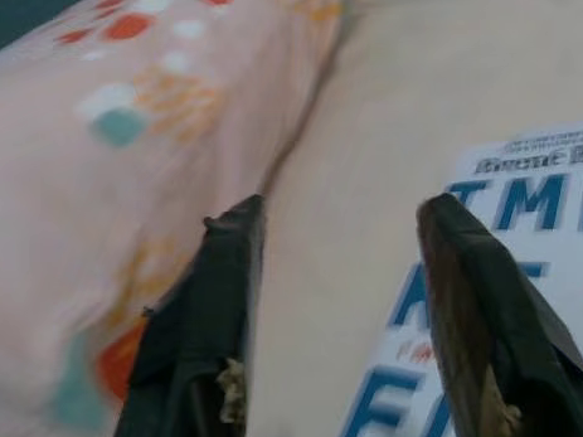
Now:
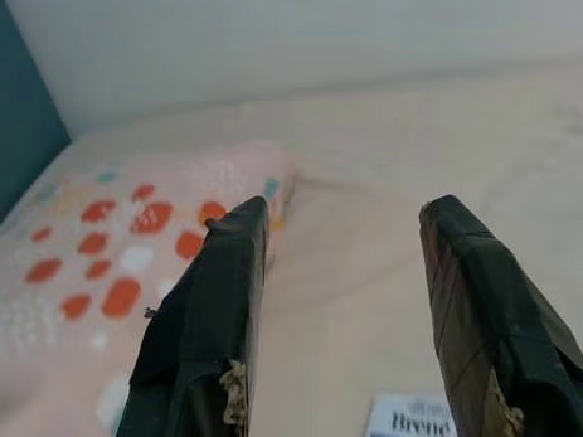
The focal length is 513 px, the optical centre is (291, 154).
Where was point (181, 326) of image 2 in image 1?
on the gripper
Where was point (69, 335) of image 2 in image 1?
[61, 54]
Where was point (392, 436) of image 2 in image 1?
[482, 180]
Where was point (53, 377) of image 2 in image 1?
[34, 81]
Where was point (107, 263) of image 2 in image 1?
[118, 9]
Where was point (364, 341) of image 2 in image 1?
[445, 111]
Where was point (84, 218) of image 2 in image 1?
out of view
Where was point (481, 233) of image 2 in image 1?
on the gripper
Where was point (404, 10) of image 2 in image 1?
out of view
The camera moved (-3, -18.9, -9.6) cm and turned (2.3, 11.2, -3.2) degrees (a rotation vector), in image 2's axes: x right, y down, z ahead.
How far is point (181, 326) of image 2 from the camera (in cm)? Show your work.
Match in image 1: it moves with the camera, so can't triangulate
Depth ~ 6.7 cm
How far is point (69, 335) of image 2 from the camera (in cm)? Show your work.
Match in image 1: (61, 54)
Lens distortion: small
Without the rotation = (61, 54) rotated by (-2.3, -11.2, 3.2) degrees = (-64, 48)
Parallax in y = 48 - 335 = -287 px
Pixels from centre = 48 - 154 = -106 px
Depth = (focal length * move down - pixels from centre * move ahead) / parallax = (513 * (-18.9) - (-106) * (-9.6)) / (-287) = (-9695.7 - 1017.6) / (-287) = -10713.3 / (-287) = 37.3 cm
